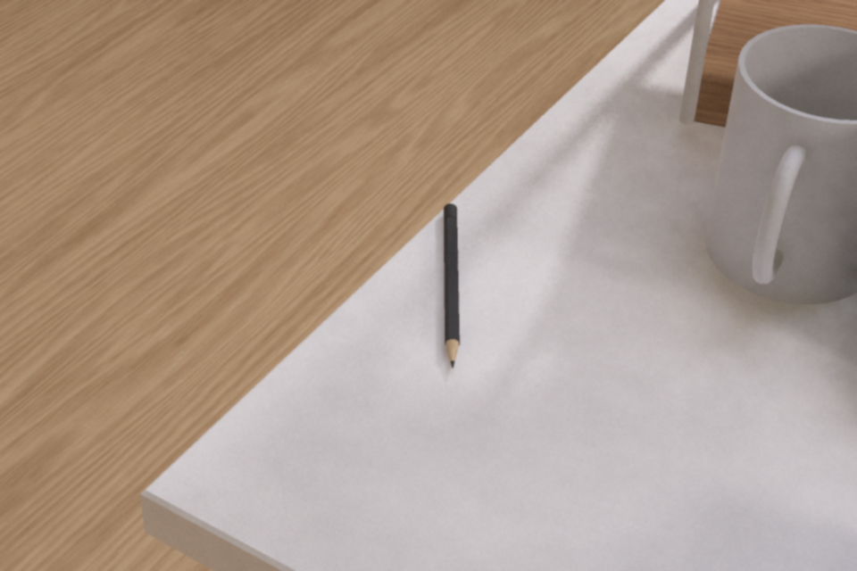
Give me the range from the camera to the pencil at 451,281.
Roughly 818 millimeters

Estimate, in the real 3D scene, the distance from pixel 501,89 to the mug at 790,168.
Roughly 1661 millimeters

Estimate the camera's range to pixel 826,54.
Roughly 829 millimeters

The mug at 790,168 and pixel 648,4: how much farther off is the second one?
Roughly 1854 millimeters

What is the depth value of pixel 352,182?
Roughly 2200 millimeters

